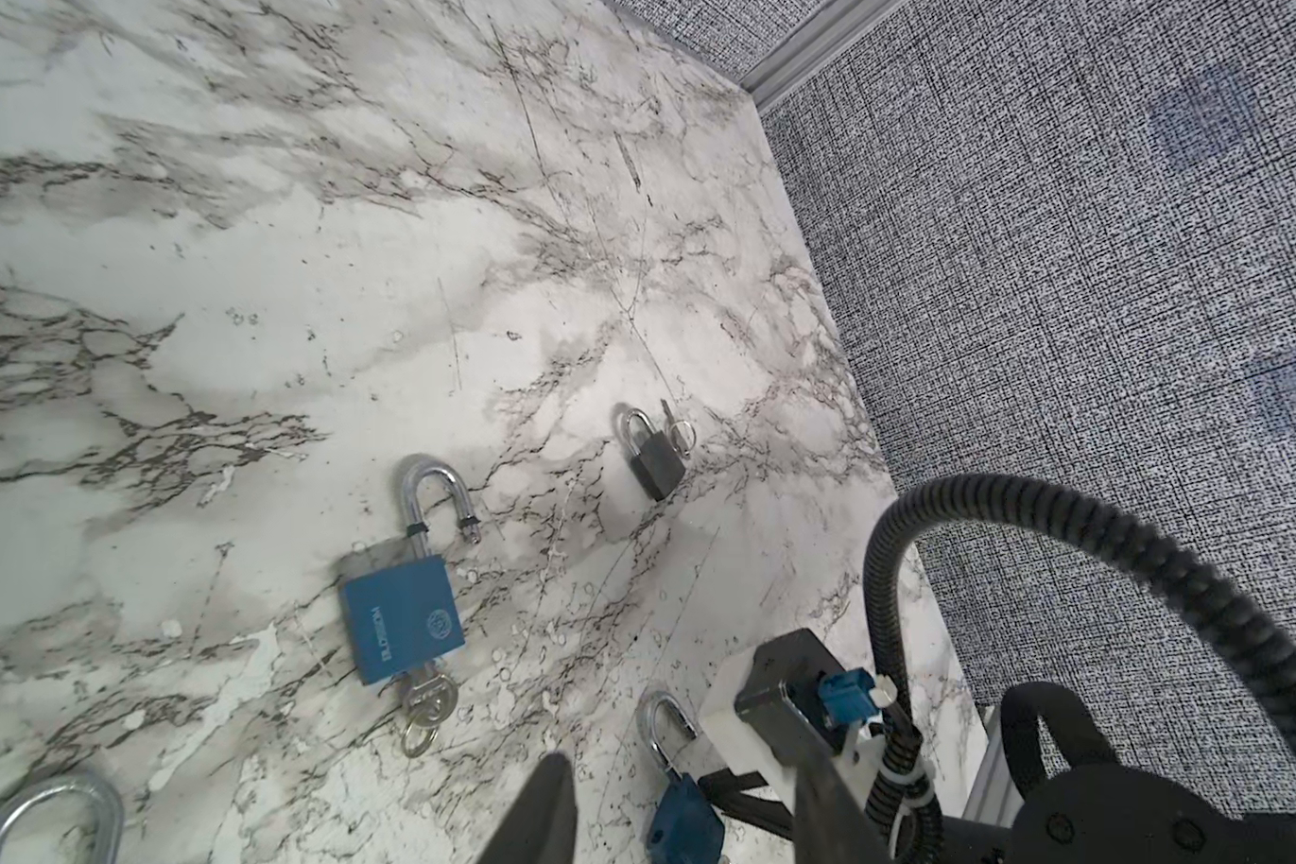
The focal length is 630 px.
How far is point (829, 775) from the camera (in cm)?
8.5
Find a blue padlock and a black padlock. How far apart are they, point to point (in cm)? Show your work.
Blue padlock: at (688, 824), depth ≈ 29.6 cm
Black padlock: at (657, 462), depth ≈ 37.1 cm
Gap in the image plane ≈ 15.4 cm
Depth gap = 37.1 - 29.6 = 7.5 cm
Total distance = √(gap in the image plane² + depth gap²) = √(15.4² + 7.5²) = 17.1 cm
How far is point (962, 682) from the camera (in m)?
0.634
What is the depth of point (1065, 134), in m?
0.613
